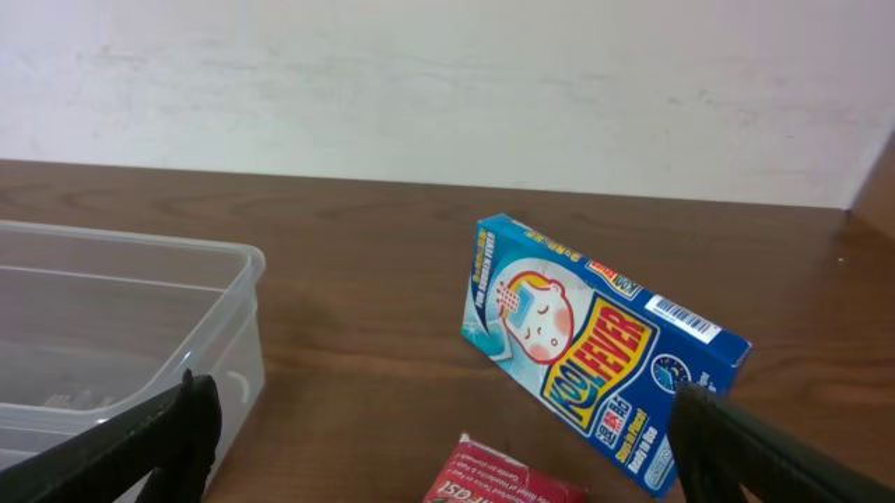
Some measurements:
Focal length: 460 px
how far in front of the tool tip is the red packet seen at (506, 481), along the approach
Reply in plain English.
That'd be 0.079 m.
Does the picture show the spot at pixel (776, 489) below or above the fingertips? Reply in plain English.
In the picture, the spot at pixel (776, 489) is below the fingertips.
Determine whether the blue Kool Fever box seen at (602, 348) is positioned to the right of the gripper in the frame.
yes
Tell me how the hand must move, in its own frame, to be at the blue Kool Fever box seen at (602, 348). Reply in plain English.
Move 0.090 m right, 0.089 m down and 0.142 m forward.
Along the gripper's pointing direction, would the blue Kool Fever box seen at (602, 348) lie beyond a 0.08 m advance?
yes
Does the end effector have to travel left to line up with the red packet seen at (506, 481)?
no
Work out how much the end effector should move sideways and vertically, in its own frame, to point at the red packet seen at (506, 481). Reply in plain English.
In the gripper's frame, pointing the fingers straight at the red packet seen at (506, 481) calls for a shift of 0.030 m right and 0.120 m down.
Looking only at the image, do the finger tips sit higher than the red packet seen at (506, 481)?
Yes.
